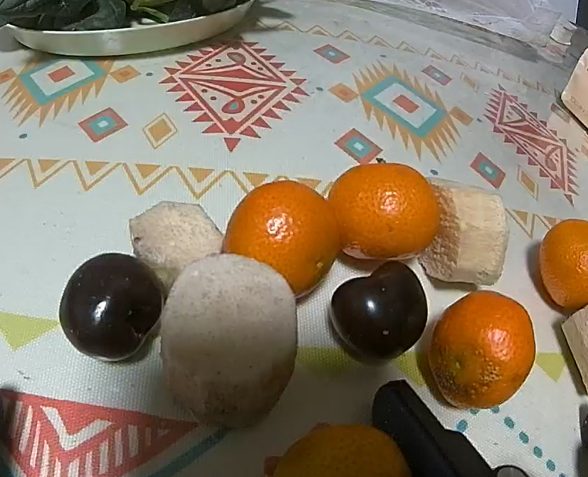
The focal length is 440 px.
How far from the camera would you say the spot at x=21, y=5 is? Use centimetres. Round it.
16cm
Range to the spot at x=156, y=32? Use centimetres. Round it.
20cm
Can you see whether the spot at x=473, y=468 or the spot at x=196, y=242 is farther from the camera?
The spot at x=196, y=242
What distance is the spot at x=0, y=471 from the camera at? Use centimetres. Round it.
8cm
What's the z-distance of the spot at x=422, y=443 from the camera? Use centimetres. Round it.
9cm
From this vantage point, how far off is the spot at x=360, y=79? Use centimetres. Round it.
24cm
